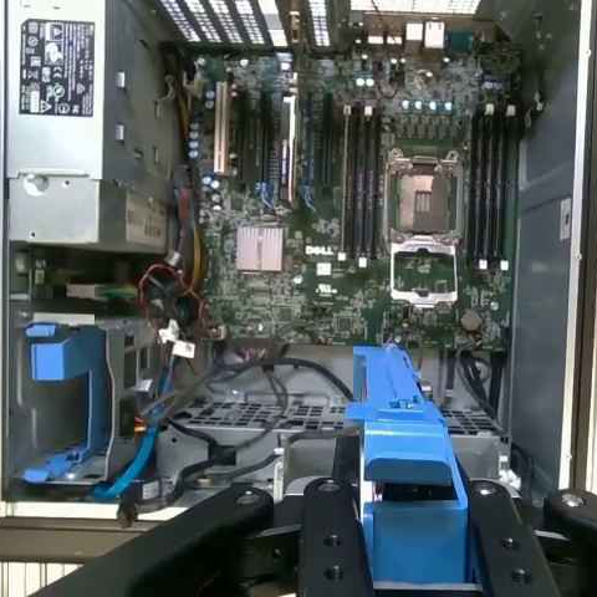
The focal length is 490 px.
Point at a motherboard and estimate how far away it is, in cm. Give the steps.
Location: (357, 171)
Edge pixels: (200, 185), (514, 197)
Size in the image = √((514 − 200)² + (197 − 185)²) = 314 px
Physical size ≈ 31.1 cm
Distance = focal length × physical size / size in the image = 490 × 31.1 / 314 = 48.5 cm
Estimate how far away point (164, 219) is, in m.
0.458
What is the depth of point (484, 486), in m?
0.116
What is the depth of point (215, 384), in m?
0.508
